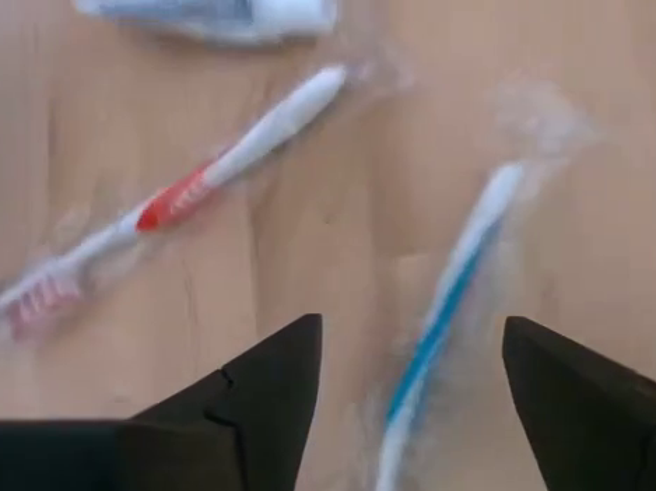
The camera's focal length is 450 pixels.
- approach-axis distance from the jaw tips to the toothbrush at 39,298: 70 mm
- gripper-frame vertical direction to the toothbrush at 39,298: down
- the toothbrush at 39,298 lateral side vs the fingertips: left
